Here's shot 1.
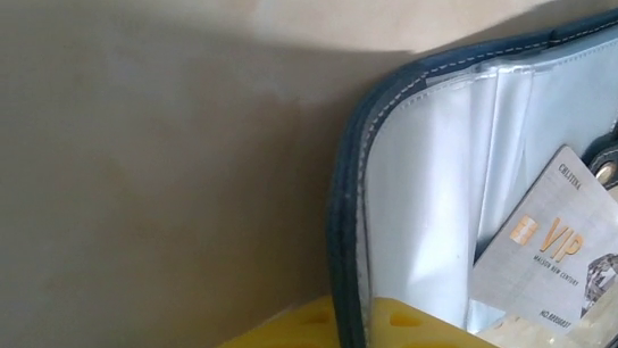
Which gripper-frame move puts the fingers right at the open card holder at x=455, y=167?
right by 2 cm, up by 2 cm, forward by 3 cm
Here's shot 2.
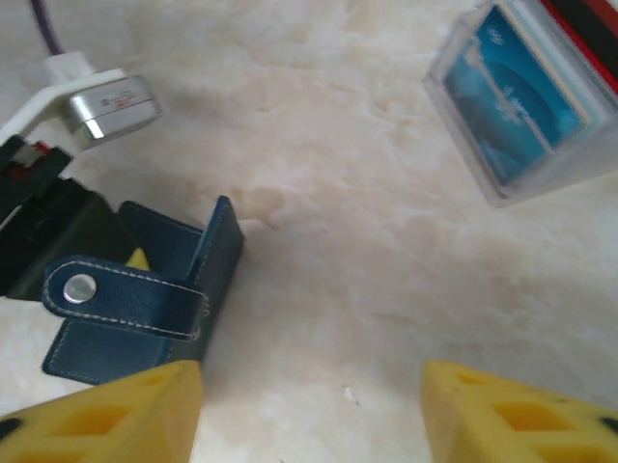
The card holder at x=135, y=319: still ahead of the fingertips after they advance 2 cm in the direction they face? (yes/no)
yes
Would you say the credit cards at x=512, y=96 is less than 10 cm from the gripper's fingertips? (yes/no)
no
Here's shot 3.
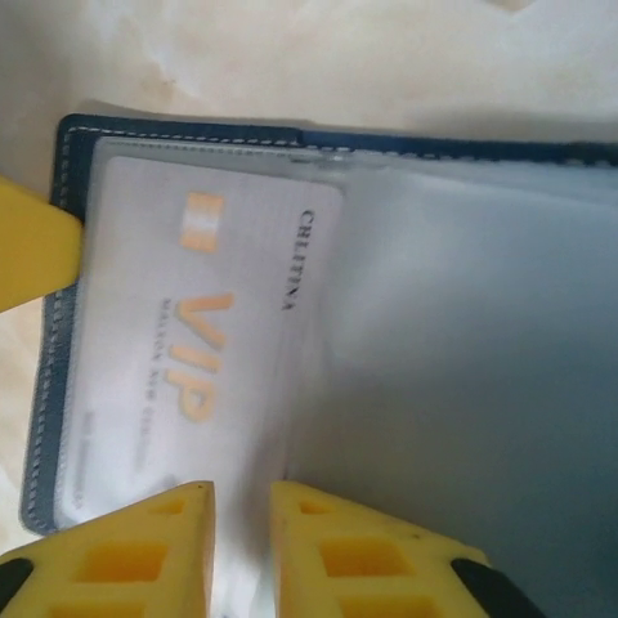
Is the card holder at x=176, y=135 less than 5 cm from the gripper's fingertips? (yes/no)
no
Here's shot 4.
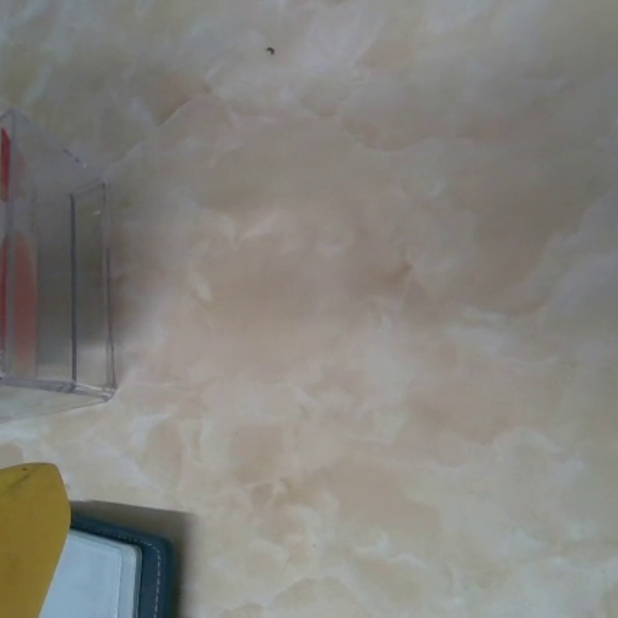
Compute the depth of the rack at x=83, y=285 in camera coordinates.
24 cm
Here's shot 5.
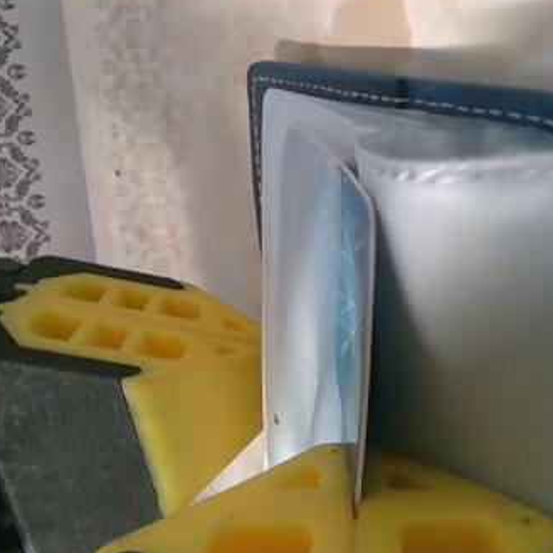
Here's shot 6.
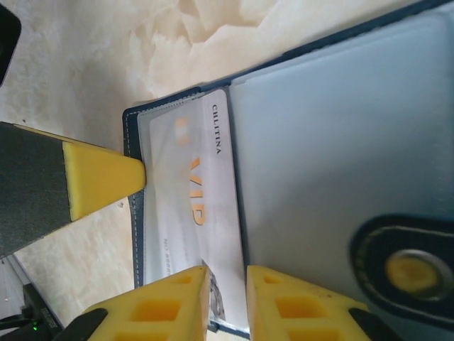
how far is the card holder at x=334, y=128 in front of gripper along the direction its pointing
1 cm
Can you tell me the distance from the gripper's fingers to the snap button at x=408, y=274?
5 cm
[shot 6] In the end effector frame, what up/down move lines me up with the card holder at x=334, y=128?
up by 5 cm
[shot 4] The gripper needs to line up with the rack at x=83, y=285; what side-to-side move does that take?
left by 11 cm
